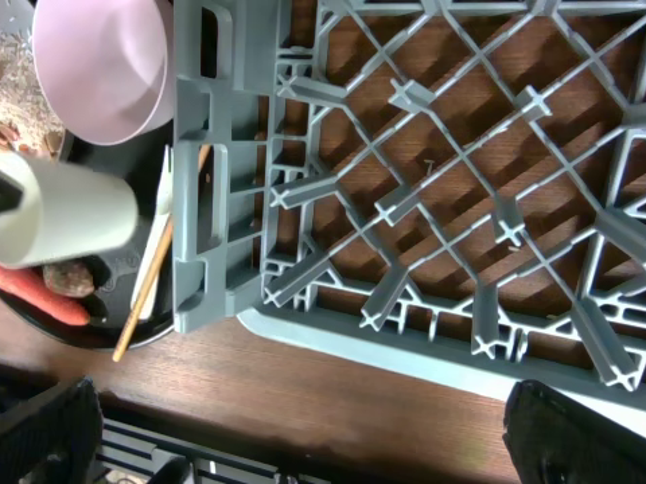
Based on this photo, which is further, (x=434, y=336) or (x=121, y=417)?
(x=121, y=417)

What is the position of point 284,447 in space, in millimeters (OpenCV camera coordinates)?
(-33, 176, 373)

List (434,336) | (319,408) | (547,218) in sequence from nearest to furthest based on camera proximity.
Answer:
1. (547,218)
2. (434,336)
3. (319,408)

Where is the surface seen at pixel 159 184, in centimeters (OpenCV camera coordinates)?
(-13.2, -4.6, 34.6)

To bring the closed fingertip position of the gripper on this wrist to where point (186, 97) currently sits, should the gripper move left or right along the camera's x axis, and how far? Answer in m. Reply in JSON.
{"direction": "left", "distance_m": 0.065}

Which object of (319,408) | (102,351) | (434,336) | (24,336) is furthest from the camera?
(24,336)

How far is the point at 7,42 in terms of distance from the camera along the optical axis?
14.24 inches

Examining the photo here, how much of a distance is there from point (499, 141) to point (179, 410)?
0.356m

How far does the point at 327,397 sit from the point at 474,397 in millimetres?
110

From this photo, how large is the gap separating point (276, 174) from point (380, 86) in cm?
8.9

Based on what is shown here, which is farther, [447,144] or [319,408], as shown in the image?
[319,408]

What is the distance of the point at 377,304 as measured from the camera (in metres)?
0.223

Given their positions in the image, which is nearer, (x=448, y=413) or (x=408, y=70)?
(x=408, y=70)

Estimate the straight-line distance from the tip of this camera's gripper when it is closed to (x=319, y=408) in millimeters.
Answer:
274

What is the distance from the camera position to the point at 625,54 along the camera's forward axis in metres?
0.229

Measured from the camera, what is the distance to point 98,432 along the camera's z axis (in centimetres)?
9.5

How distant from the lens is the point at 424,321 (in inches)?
11.59

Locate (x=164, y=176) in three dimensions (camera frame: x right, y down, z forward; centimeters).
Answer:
(-12.6, -5.2, 34.1)

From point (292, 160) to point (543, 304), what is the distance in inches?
7.27

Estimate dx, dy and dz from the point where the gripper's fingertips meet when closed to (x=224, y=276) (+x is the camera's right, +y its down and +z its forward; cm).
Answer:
(-5.8, -1.3, 17.9)

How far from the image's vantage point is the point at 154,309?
37.6 centimetres

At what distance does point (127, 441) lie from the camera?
418mm

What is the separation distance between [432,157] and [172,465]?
350 mm

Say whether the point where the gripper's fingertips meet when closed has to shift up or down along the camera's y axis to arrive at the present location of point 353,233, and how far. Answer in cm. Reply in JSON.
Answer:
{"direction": "up", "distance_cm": 4.0}

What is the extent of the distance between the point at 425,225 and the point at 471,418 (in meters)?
0.141

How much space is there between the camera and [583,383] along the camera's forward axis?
10.19 inches

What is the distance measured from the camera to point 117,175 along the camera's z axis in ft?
1.190
